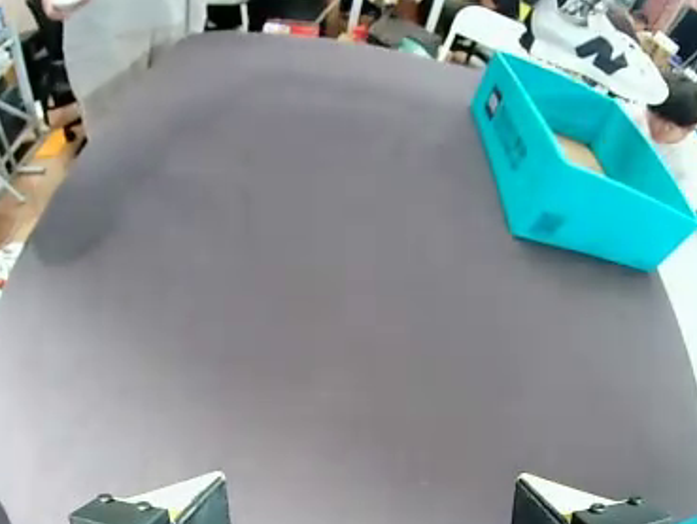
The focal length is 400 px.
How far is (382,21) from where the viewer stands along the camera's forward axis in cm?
216.8

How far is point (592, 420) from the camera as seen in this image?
1.188ft

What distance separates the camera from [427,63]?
0.853 meters

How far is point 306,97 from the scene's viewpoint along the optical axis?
0.652 meters

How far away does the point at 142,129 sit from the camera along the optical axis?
0.548 metres

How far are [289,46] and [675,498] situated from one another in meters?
1.065

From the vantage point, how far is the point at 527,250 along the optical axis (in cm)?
50.5

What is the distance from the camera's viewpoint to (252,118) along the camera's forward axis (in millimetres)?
590

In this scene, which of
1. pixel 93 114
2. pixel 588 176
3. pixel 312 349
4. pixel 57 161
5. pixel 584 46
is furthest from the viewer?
pixel 57 161

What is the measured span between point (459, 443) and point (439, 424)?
0.089 feet

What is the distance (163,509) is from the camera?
7.2 cm

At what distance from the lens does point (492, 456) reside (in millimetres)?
325

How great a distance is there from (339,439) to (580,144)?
80.2 cm

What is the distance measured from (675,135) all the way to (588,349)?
3.580 ft

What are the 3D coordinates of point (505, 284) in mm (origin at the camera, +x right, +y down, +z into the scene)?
(191, 23, 460)

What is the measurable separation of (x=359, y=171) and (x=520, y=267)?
250 millimetres

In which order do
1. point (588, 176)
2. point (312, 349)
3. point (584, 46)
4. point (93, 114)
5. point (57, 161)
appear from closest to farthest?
point (312, 349) < point (588, 176) < point (584, 46) < point (93, 114) < point (57, 161)

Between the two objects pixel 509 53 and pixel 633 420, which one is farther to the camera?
pixel 509 53

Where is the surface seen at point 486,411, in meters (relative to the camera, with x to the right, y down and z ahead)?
(0.136, 0.144, 0.354)

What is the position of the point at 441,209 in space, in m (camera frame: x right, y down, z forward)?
(0.122, -0.073, 0.520)

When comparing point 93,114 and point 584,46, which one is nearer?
point 584,46

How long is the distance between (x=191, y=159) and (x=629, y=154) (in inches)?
29.96

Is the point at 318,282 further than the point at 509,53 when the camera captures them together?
No
